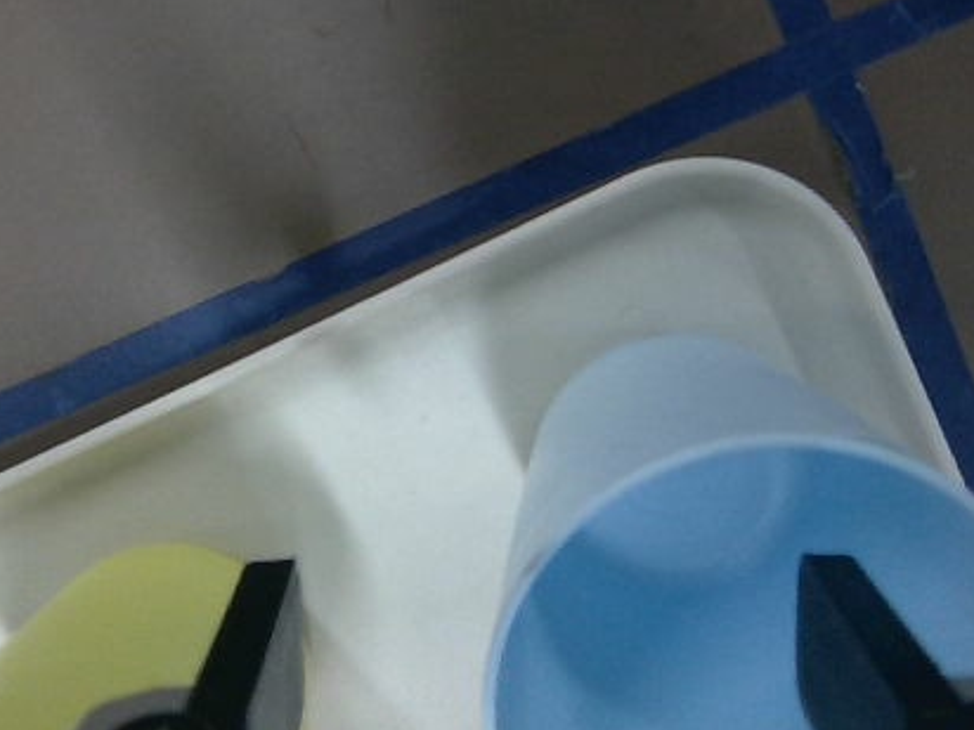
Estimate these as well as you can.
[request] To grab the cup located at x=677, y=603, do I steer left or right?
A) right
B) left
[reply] A) right
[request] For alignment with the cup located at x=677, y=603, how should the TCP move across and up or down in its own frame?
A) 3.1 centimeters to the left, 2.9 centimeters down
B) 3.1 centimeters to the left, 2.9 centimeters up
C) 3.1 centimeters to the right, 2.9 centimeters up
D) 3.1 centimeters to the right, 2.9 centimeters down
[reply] D) 3.1 centimeters to the right, 2.9 centimeters down
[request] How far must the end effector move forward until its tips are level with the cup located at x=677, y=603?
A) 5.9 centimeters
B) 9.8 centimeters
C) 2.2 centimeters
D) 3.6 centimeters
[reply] A) 5.9 centimeters
